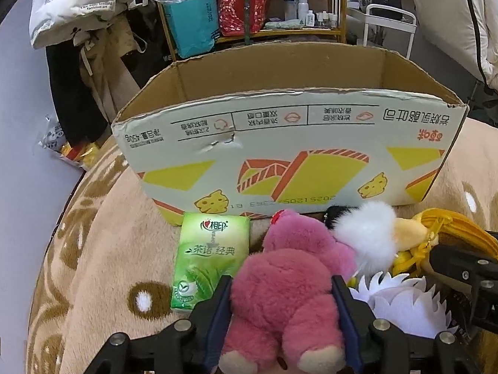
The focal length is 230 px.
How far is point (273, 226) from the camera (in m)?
0.152
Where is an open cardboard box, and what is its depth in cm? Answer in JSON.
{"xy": [292, 142], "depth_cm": 13.8}
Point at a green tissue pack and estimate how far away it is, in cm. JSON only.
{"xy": [207, 255], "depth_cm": 15.1}
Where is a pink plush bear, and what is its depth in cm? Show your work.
Position in the image: (285, 288)
Edge pixels: (231, 290), (335, 302)
Size in the image = √((335 - 231)² + (302 - 290)²) = 105 px
Real size ≈ 4.8 cm
Distance from the camera = focal length · real size / size in the image = 230 · 4.8 / 105 = 10.5 cm
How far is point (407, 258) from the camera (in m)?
0.147
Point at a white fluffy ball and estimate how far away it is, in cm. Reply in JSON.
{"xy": [370, 232], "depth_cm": 14.7}
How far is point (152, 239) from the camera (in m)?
0.194
